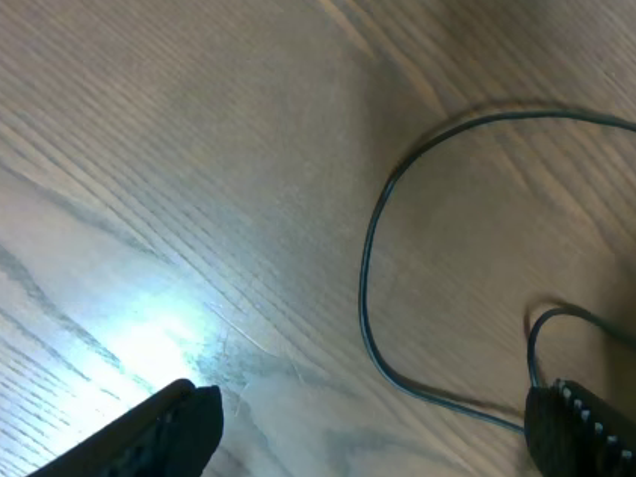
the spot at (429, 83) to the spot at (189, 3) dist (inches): 6
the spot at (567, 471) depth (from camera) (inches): 3
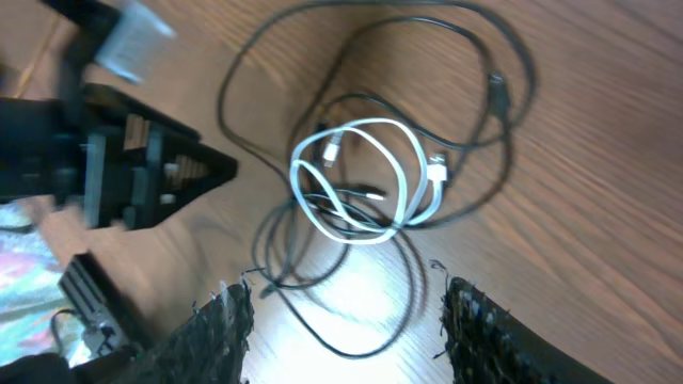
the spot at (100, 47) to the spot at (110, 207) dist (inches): 4
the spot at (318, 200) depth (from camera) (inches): 15
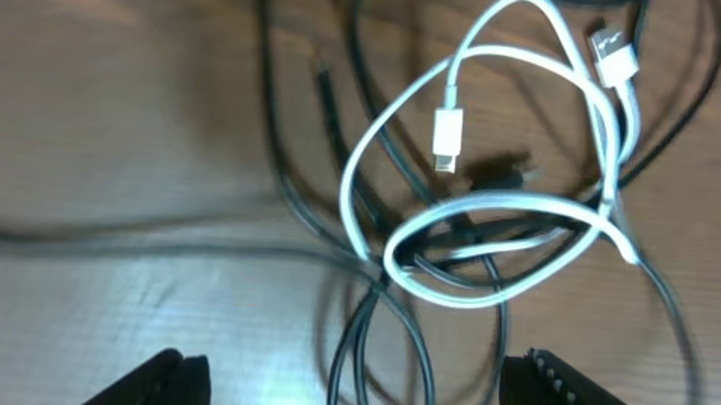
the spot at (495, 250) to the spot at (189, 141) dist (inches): 6
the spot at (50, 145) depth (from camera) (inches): 7
